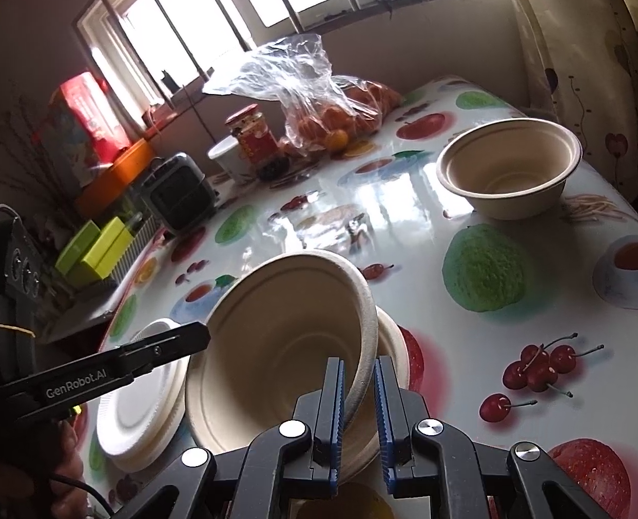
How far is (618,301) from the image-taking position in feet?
0.442

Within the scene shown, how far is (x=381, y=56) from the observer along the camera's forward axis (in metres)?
0.600

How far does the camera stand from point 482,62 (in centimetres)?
55.5

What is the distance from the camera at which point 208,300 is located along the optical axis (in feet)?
1.226

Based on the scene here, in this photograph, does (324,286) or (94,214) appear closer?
(324,286)

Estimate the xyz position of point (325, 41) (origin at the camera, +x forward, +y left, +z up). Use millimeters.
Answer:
(600, 0, 500)

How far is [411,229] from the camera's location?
0.951 ft

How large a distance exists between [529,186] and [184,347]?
30.8 cm

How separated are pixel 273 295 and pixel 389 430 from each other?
5.57 inches

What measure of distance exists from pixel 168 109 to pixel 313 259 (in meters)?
0.864

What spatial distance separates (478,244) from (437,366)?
4.40 inches

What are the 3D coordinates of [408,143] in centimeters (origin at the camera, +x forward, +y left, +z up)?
(42.7, -12.7, 17.2)

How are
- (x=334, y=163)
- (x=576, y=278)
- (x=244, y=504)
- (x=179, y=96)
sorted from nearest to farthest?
(x=244, y=504)
(x=576, y=278)
(x=334, y=163)
(x=179, y=96)

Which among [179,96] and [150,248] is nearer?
[150,248]

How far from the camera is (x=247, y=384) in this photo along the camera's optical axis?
0.189 metres

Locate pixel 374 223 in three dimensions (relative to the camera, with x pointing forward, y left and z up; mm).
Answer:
(323, -57, 37)

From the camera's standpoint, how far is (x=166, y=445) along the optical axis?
0.747 feet

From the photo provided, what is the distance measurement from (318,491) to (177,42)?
952 millimetres

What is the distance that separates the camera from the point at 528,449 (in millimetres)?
55

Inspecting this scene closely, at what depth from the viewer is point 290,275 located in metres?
0.197

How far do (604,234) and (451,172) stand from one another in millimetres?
146

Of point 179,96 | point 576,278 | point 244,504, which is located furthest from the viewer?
point 179,96

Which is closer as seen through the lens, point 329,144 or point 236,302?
point 236,302
